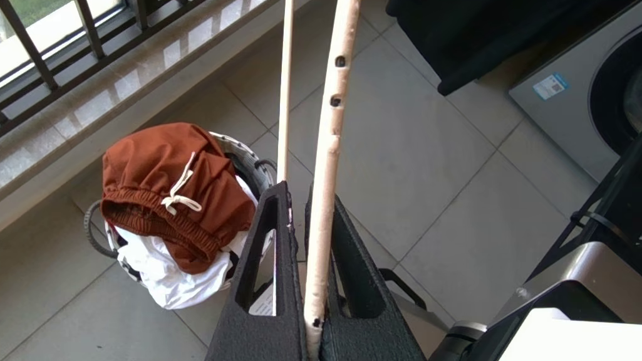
is the garment at (176, 199) over 20 centimeters wide

yes

Checking: how far is the garment at (176, 199) from my camera right now?

The distance from the camera to the garment at (176, 199) is 76.5 centimeters.

Range to the white cloth at (178, 290)?

Seen from the camera, the white cloth at (178, 290) lies at a depth of 83.5 centimeters.

